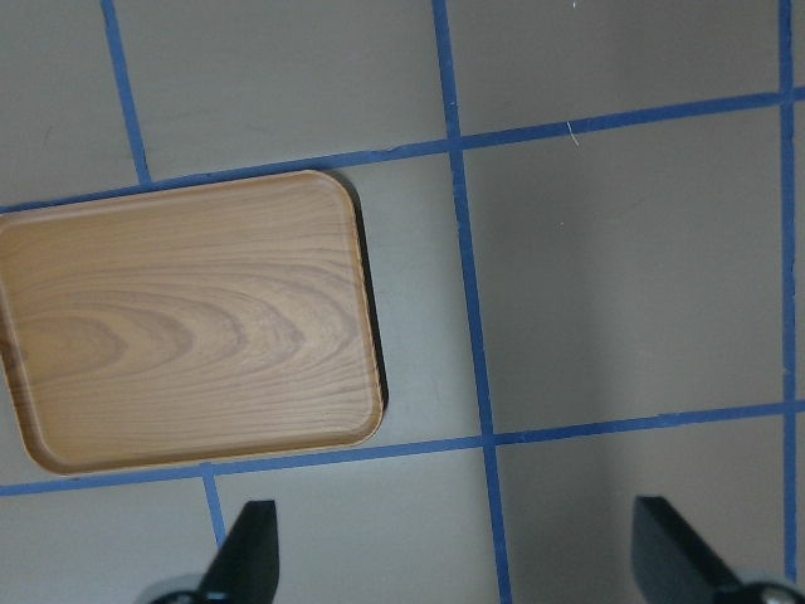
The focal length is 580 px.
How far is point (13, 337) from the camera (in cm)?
48.1
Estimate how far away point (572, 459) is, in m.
0.484
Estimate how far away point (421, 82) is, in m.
0.430
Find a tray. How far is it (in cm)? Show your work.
Pixel: (185, 324)
Edge pixels: (166, 192), (203, 458)
Span in the image = √((203 - 166)² + (458 - 192)²) = 269 px
Physical span ≈ 22.4 cm
Depth = focal length · physical span / span in the image = 580 · 22.4 / 269 = 48.3 cm
